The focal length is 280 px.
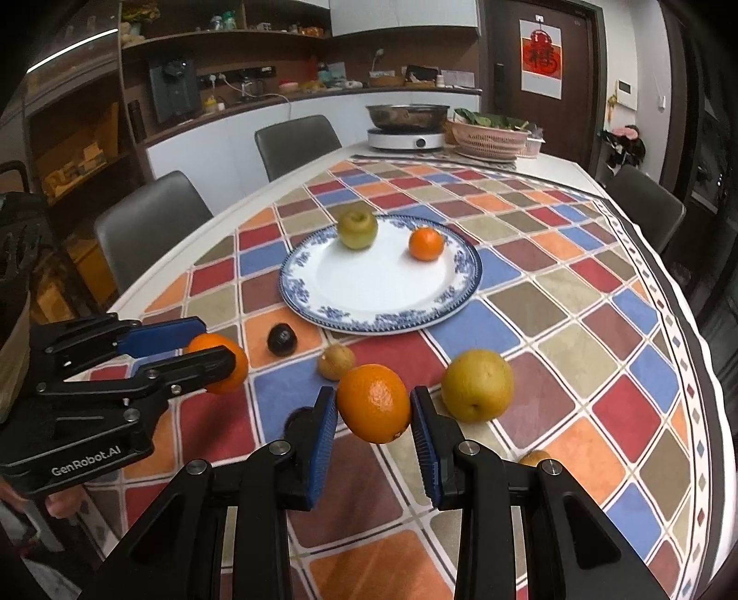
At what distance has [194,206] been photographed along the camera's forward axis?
72.2 centimetres

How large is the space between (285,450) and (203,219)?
0.923 metres

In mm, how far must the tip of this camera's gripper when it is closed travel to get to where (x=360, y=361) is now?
94

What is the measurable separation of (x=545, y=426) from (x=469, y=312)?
12.4 cm

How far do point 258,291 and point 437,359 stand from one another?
0.671 ft

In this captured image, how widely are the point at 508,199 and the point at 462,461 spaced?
511 mm

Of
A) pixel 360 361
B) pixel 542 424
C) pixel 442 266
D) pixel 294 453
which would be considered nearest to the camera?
pixel 294 453

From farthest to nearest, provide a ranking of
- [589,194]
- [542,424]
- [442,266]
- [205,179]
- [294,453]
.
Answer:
[205,179] > [589,194] > [442,266] > [542,424] > [294,453]

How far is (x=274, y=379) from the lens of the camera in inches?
8.45

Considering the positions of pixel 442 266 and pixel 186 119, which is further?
pixel 186 119

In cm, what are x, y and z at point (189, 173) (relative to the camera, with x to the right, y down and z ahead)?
(-67.9, -53.4, 78.8)

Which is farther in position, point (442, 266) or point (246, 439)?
point (442, 266)

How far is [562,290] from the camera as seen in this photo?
266 mm

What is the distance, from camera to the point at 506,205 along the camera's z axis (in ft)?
1.396

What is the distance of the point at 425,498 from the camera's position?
144 millimetres

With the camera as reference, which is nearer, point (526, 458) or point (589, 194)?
point (526, 458)

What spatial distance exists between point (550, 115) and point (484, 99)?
1.946ft

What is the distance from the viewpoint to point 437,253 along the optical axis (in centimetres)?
29.6

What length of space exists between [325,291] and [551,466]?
24.9 centimetres

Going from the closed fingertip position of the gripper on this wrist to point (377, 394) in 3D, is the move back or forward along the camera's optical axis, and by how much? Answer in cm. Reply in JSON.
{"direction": "back", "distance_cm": 2.2}

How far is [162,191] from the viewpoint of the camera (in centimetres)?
63.3

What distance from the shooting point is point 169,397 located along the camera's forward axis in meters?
0.095

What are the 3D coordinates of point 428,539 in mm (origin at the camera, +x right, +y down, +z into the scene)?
(32, 127, 125)

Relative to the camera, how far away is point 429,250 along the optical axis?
29.3 centimetres

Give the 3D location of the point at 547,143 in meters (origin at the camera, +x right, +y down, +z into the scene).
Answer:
(1.371, -1.373, 1.610)

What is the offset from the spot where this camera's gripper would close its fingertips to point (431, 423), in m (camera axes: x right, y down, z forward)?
(0.018, -0.002, -0.041)

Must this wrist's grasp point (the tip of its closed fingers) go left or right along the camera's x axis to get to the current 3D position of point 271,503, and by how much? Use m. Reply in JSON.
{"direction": "left", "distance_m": 0.025}
